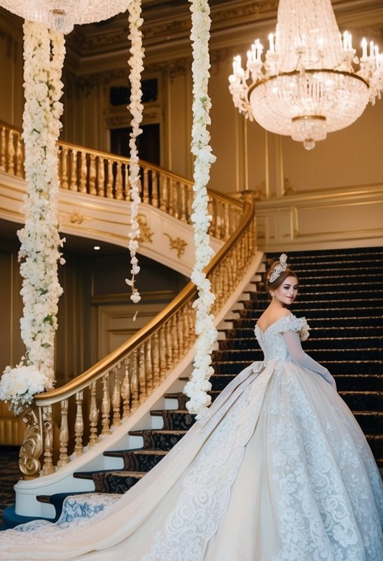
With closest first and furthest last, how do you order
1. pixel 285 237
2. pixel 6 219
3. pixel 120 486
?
pixel 120 486 < pixel 6 219 < pixel 285 237

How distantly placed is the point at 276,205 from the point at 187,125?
7.68ft

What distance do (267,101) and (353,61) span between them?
1.13 meters

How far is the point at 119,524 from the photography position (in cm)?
359

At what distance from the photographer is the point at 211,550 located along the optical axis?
320cm

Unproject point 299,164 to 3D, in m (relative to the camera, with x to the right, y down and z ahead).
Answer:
(1.83, -1.97, 11.93)

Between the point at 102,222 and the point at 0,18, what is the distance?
4.19 meters

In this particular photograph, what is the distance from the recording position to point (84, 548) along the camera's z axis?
3526mm

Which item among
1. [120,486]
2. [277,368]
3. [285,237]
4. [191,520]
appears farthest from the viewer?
[285,237]

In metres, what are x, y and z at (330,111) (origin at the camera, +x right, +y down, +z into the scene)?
(1.45, -1.76, 7.33)

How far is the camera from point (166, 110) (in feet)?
42.5

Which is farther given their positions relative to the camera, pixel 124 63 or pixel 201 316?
pixel 124 63

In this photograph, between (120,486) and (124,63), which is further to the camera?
(124,63)

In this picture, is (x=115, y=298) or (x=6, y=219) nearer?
(x=6, y=219)

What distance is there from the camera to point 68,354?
41.9 feet

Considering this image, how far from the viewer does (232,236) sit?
8.60m

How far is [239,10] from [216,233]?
457cm

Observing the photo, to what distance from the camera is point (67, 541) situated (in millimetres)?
3730

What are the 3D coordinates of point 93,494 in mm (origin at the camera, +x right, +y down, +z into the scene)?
(-714, 1558, 5095)

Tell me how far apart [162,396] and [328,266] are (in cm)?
443

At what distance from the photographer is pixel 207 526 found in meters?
3.27

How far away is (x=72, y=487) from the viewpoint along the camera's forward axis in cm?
522

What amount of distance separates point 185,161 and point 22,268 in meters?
7.67
